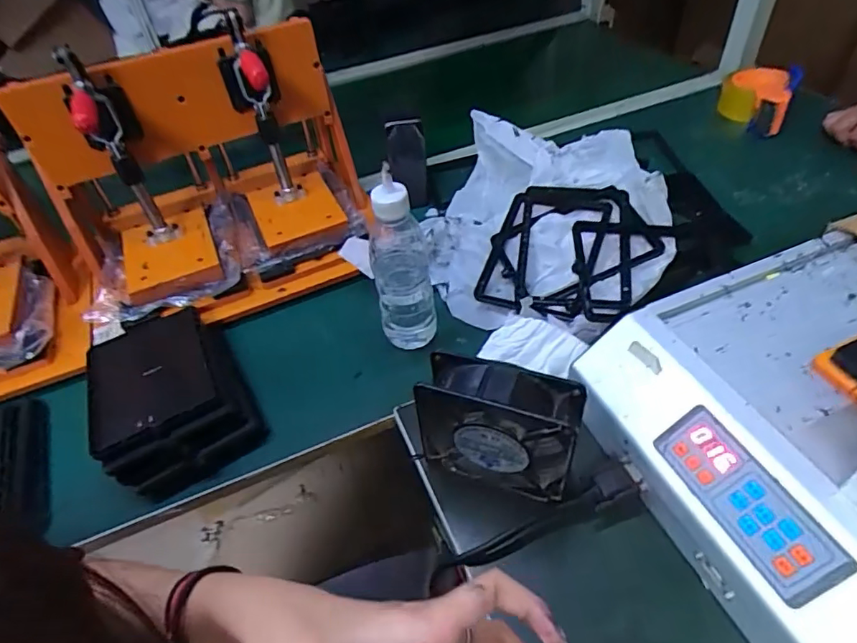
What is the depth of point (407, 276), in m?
0.49
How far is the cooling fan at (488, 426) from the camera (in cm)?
41.2
